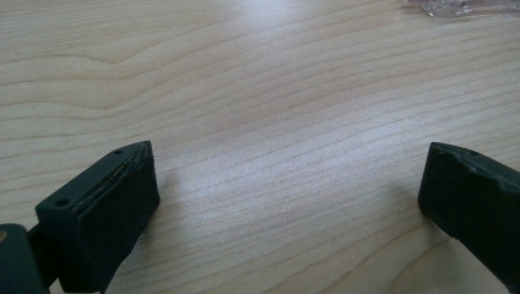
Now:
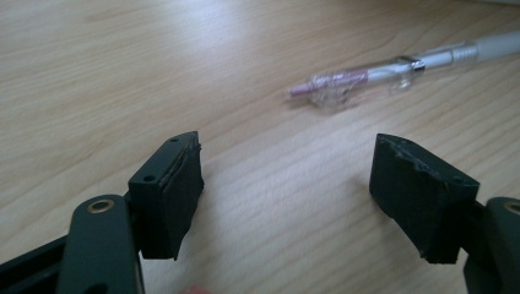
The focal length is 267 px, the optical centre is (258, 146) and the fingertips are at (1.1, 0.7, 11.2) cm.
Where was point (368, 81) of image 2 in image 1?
out of view
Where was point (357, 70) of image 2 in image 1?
out of view
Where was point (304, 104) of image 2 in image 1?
[418, 12]
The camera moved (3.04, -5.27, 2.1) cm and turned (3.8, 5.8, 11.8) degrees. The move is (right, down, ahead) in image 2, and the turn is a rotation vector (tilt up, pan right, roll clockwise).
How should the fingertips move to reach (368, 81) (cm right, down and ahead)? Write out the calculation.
Same point in image 1: out of view, so can't triangulate
Depth ≈ 12.0 cm
Right of the camera = (x - centre x) * depth / focal length = (368 - 258) * 12.0 / 267 = 4.9 cm
Down from the camera = (y - centre y) * depth / focal length = (81 - 146) * 12.0 / 267 = -2.9 cm
Offset = (right, down, depth) - fingertips = (4.9, -2.9, 12.0) - (1.1, 0.7, 11.2) = (3.8, -3.6, 0.8) cm
Is that point where the fingertips would close? no
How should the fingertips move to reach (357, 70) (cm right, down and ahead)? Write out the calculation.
Same point in image 1: out of view, so can't triangulate
Depth ≈ 12.1 cm
Right of the camera = (x - centre x) * depth / focal length = (357 - 258) * 12.1 / 267 = 4.5 cm
Down from the camera = (y - centre y) * depth / focal length = (70 - 146) * 12.1 / 267 = -3.4 cm
Offset = (right, down, depth) - fingertips = (4.5, -3.4, 12.1) - (1.1, 0.7, 11.2) = (3.4, -4.1, 0.9) cm
Is that point where the fingertips would close? no
